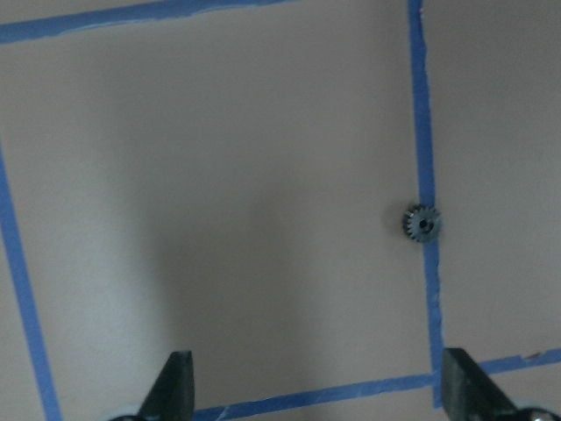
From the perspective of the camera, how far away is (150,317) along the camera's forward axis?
0.809 ft

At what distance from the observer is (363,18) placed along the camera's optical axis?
0.748 feet

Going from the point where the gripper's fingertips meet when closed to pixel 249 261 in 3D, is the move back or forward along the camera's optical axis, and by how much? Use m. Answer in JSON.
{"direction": "forward", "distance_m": 0.084}

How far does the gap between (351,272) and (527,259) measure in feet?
0.36

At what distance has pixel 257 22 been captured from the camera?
22.5cm

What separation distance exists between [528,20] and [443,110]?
6.9 cm

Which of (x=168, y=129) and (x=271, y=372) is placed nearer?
(x=168, y=129)

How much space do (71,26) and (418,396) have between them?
0.994 feet

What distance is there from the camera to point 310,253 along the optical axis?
0.806ft

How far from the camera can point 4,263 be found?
238 millimetres

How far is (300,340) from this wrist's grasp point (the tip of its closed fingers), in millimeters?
96

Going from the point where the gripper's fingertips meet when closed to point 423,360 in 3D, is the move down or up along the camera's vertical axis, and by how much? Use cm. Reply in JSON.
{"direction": "down", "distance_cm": 3.7}

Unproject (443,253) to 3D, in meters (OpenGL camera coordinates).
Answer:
(0.098, -0.025, -0.250)

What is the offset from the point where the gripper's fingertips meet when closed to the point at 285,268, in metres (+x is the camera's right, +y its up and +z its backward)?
(-0.011, 0.023, -0.086)

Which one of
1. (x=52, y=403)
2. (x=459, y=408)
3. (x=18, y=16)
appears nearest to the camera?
(x=459, y=408)

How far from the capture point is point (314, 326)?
0.25 m

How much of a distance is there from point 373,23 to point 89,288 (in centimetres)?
22.5

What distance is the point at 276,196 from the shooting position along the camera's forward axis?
24.0 centimetres

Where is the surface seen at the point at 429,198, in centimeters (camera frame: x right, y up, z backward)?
(8.8, 0.8, -24.4)

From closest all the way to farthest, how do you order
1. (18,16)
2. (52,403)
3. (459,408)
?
1. (459,408)
2. (18,16)
3. (52,403)

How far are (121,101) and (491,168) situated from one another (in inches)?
8.63

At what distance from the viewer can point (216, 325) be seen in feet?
0.82

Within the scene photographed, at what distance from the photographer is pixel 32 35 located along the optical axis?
0.22 meters

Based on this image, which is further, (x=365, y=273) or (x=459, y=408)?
(x=365, y=273)

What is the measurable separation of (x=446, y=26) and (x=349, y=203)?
11.4 centimetres

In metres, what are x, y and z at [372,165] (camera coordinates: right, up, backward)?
(0.053, 0.028, -0.240)
